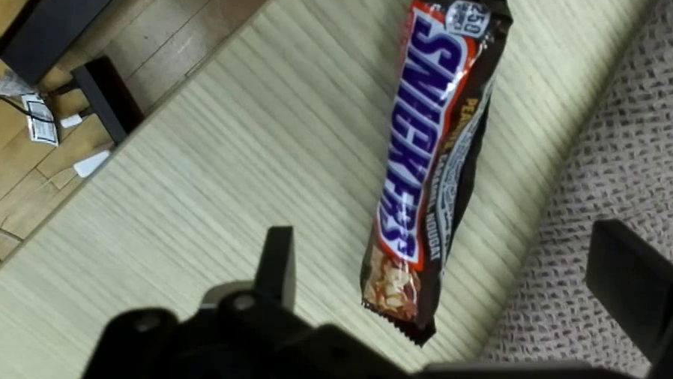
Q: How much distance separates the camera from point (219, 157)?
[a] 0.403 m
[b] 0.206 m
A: b
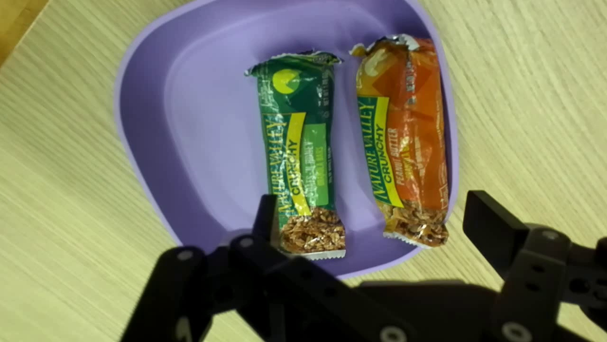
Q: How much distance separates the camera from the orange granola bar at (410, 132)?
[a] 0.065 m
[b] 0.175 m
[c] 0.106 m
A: b
